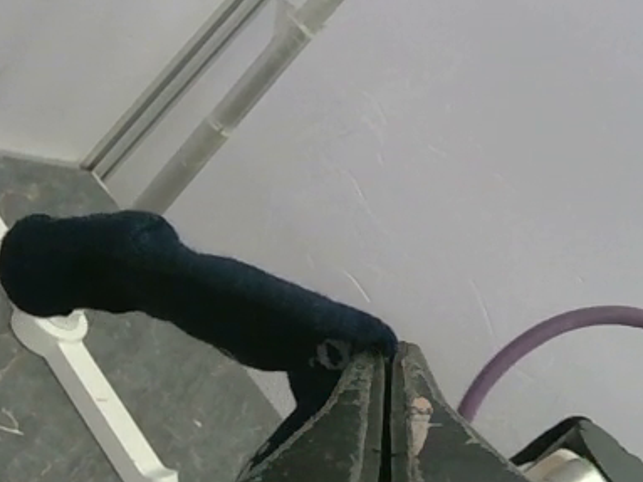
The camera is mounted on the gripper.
What's the 3D distance the spot at pixel (633, 267) to the spot at pixel (504, 227)?
[A] 19 in [B] 10 in [C] 6 in [D] 3 in
[C] 6 in
Depth of the spot at pixel (504, 227) from the viewer?
[A] 32 in [B] 21 in
[A] 32 in
What's the distance to the spot at pixel (633, 267) from the camera position?
[A] 49 in [B] 79 in [C] 30 in [D] 18 in
[C] 30 in
I'm trying to tell which is farther from the camera, the spot at pixel (585, 64) or the spot at pixel (254, 188).
[A] the spot at pixel (585, 64) [B] the spot at pixel (254, 188)
[B] the spot at pixel (254, 188)
Let me know the depth of the spot at pixel (548, 88).
[A] 32 in [B] 19 in [C] 12 in
[A] 32 in
Along the viewing direction, how far away is the spot at pixel (313, 99)?
[A] 21 in [B] 12 in [C] 36 in
[C] 36 in
Depth of the spot at pixel (423, 197) from the viewer?
[A] 8 in [B] 34 in [C] 13 in [D] 21 in
[B] 34 in
Between the spot at pixel (313, 99) and the spot at pixel (423, 197), how far is it?
[A] 7 in [B] 31 in [C] 4 in [D] 15 in
[A] 7 in
